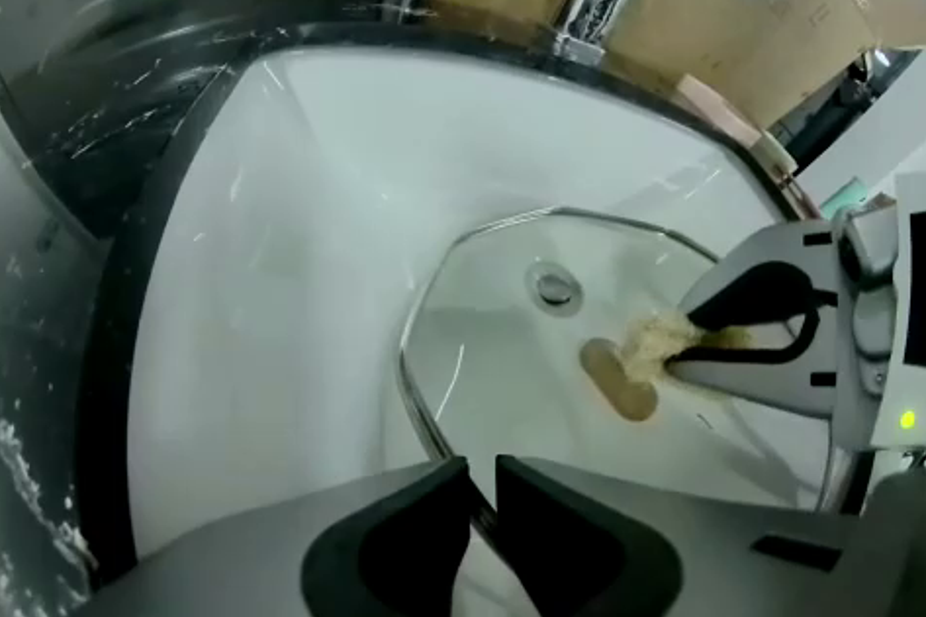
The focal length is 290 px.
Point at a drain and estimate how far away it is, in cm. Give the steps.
Position in the image: (556, 288)
Endpoints: (532, 266), (576, 311)
Span in pixels = √((576 − 532)² + (311 − 266)²) = 63 px
True span ≈ 5.8 cm
Distance from the camera = focal length × true span / span in pixels = 290 × 5.8 / 63 = 26.7 cm
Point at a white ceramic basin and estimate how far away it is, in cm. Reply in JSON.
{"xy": [339, 171], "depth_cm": 18.1}
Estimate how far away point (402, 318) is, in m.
0.175
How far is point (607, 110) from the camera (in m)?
0.196
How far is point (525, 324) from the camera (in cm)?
23.2
